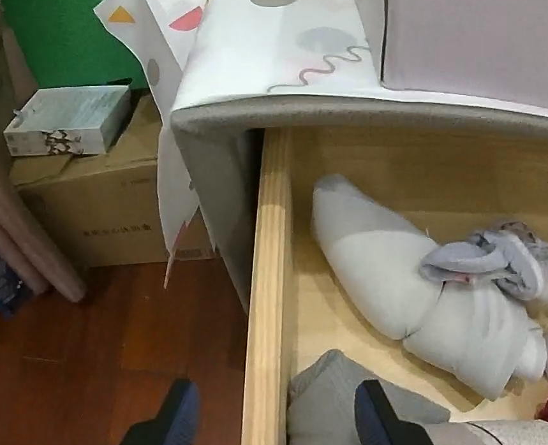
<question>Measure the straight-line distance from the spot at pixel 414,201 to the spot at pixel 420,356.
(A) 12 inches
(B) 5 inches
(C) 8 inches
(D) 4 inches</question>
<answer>(B)</answer>
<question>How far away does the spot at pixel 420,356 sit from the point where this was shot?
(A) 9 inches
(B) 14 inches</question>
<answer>(A)</answer>
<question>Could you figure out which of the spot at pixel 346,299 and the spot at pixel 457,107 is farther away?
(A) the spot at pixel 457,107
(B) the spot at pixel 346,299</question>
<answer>(B)</answer>
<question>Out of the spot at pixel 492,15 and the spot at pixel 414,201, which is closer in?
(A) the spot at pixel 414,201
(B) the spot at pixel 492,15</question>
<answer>(B)</answer>
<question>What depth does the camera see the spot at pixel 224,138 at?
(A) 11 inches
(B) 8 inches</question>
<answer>(B)</answer>
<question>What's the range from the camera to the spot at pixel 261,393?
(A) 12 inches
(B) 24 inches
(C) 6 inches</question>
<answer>(C)</answer>
